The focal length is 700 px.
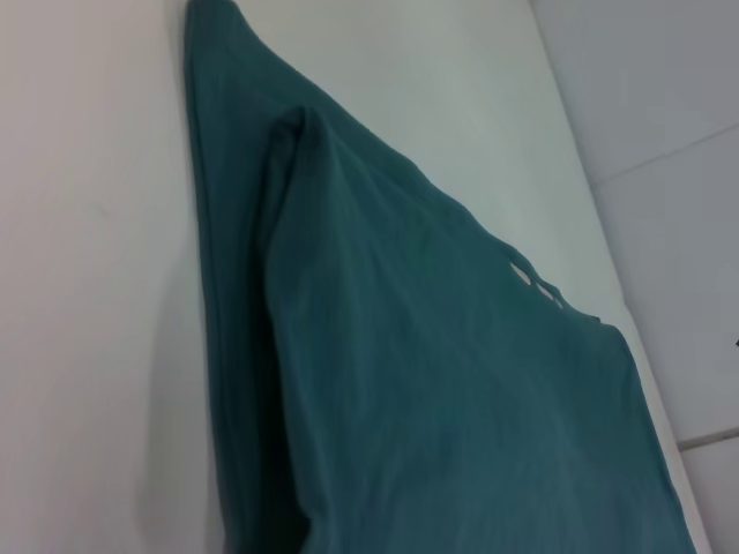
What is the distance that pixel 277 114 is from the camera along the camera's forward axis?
1.044ft

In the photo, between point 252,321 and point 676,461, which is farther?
point 676,461

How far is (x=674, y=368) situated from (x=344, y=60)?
2.205 ft

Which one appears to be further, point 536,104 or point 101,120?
point 536,104

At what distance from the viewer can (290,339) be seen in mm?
242

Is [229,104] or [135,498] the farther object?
[229,104]

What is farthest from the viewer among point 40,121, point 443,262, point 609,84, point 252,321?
point 609,84

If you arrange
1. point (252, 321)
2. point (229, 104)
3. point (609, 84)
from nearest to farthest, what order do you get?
point (252, 321), point (229, 104), point (609, 84)

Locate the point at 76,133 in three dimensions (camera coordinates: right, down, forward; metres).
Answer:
(-0.088, -0.046, 0.220)

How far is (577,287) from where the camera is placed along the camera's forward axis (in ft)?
2.382

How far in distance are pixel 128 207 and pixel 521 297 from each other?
0.338m

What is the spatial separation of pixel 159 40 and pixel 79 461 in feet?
0.555

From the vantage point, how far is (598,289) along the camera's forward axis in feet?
2.665

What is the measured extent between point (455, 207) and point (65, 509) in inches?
13.72

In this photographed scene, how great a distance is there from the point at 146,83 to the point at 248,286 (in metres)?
0.084

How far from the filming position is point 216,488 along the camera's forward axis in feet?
0.695

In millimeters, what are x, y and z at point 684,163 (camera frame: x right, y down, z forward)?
(438, -162, 967)

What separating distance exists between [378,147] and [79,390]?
258 millimetres

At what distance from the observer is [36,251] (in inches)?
7.54

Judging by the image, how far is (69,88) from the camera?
22.5 centimetres

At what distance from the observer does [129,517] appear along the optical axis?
0.605ft

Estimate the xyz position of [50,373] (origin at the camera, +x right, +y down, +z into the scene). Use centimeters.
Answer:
(-7.9, 2.3, 18.1)

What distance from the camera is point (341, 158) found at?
1.046 ft
